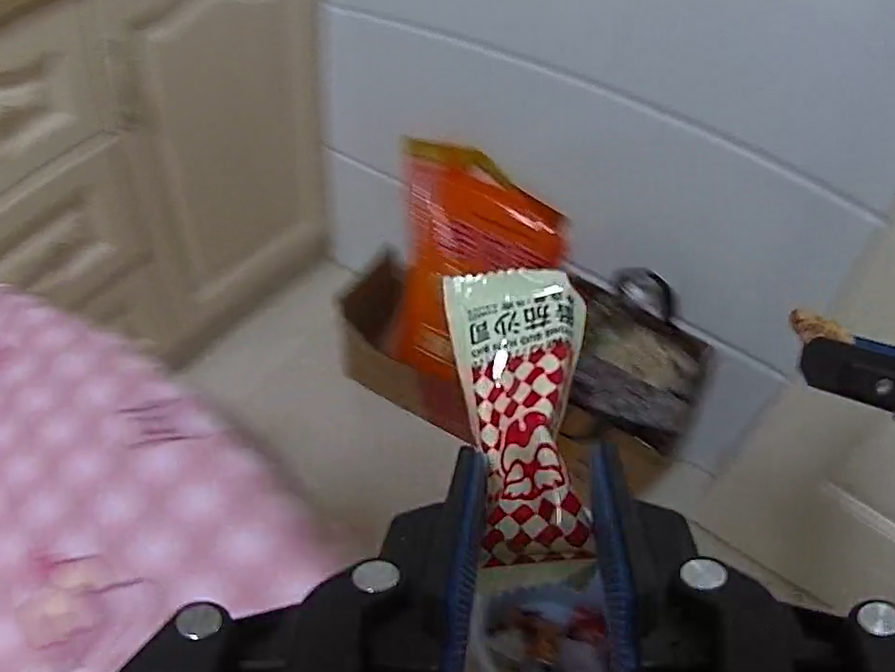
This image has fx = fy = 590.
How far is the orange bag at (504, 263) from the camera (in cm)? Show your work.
Physical span ≈ 22.9 cm
Endpoints: (412, 258), (557, 267)
Apparent span = √((557 - 412)² + (267 - 258)²) = 145 px
Distance from the camera = focal length · physical span / apparent span = 590 · 22.9 / 145 = 93.2 cm
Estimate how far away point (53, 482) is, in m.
0.158
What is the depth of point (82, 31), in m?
0.509
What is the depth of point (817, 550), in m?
0.828
